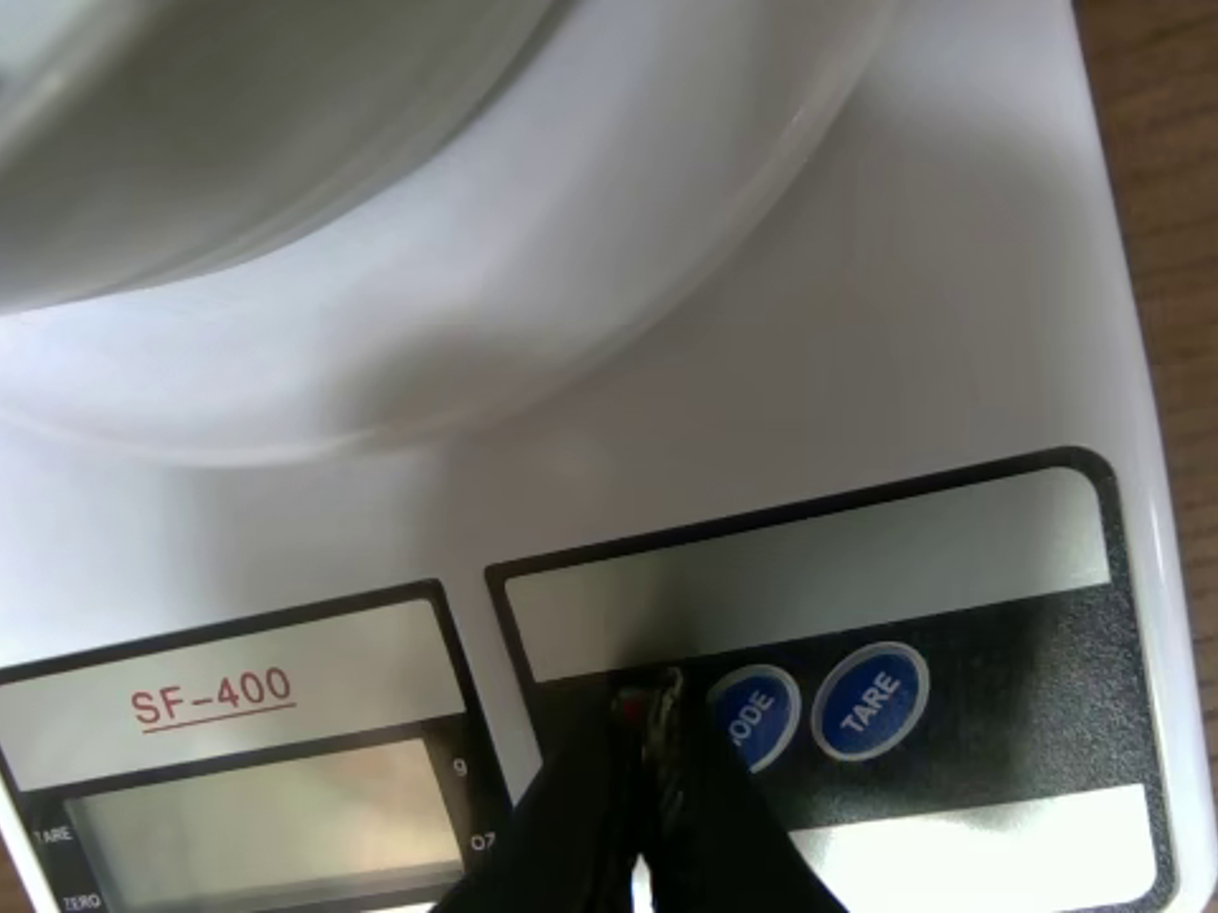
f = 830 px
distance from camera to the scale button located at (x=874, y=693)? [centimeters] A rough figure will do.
Roughly 9 centimeters.
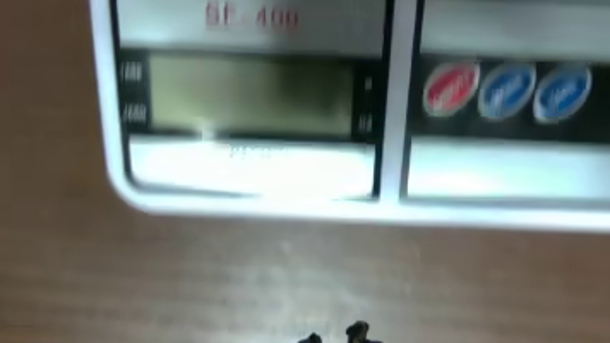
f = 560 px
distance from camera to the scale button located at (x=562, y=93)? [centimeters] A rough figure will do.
Roughly 14 centimeters.
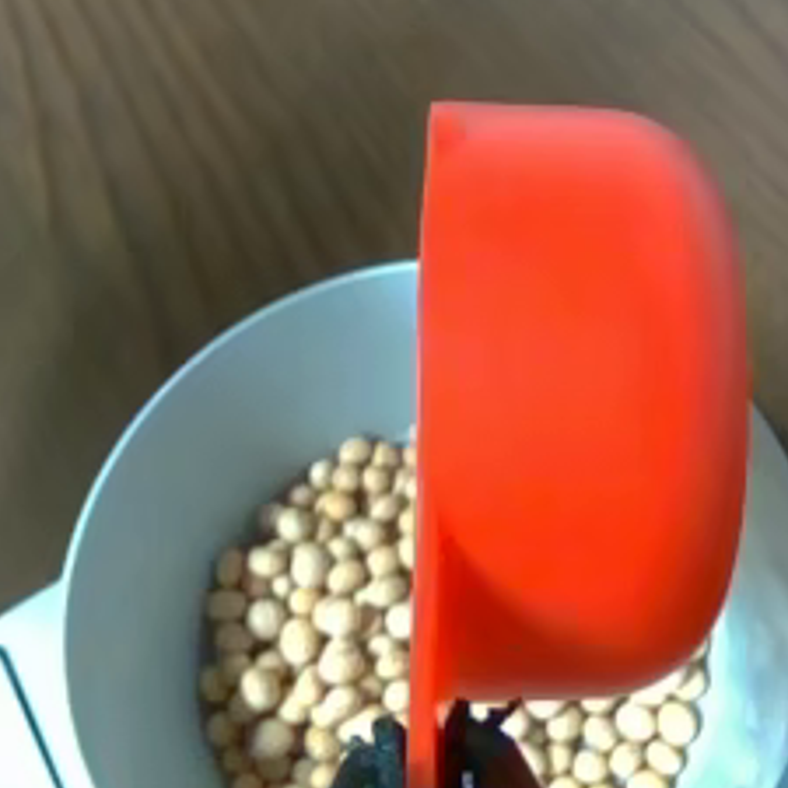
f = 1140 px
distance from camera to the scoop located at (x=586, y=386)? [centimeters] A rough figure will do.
Roughly 9 centimeters.
